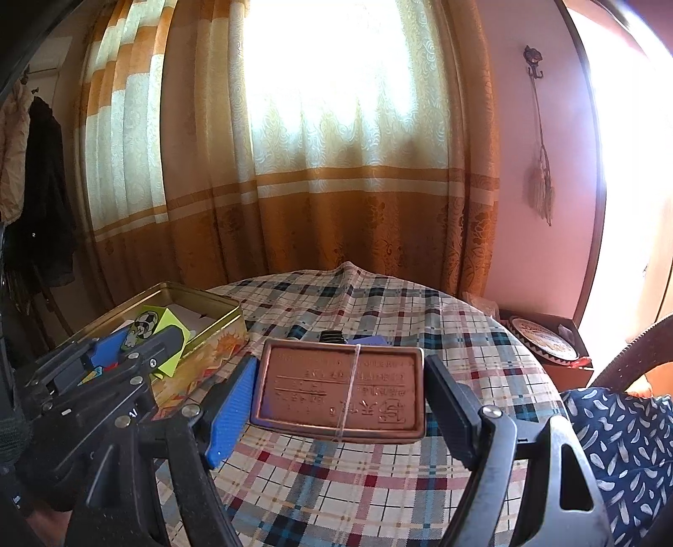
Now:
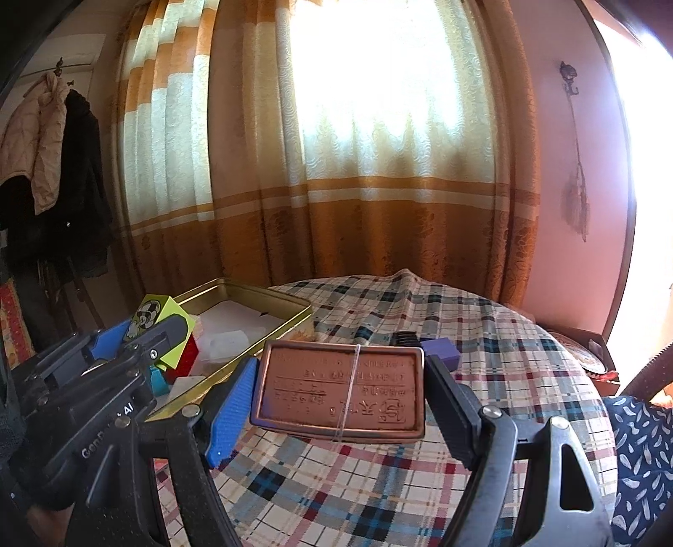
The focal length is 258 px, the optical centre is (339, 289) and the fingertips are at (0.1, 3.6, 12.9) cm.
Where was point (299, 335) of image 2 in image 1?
[229, 337]
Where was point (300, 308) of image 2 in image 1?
[229, 309]
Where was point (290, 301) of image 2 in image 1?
[222, 302]
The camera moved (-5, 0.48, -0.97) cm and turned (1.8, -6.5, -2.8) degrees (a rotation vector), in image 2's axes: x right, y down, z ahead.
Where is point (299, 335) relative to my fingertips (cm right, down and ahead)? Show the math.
Same point in image 1: (229, 337)
Lens distortion: too large to triangulate
Estimated depth ≈ 28.4 cm
Right of the camera ≈ -4.5 cm
Down from the camera ≈ 5.2 cm
Offset = (right, down, depth) − fingertips = (-4.5, 5.2, 28.4) − (0.1, 3.6, 12.9) = (-4.6, 1.6, 15.5) cm
Between the fingers? no
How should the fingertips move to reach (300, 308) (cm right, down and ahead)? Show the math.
Same point in image 1: (229, 309)
Lens distortion: too large to triangulate
Estimated depth ≈ 32.0 cm
Right of the camera = (x − centre x) × depth / focal length = (300 − 339) × 32.0 / 258 = -4.8 cm
Down from the camera = (y − centre y) × depth / focal length = (308 − 289) × 32.0 / 258 = 2.4 cm
Offset = (right, down, depth) − fingertips = (-4.8, 2.4, 32.0) − (0.1, 3.6, 12.9) = (-4.9, -1.2, 19.1) cm
Between the fingers? no
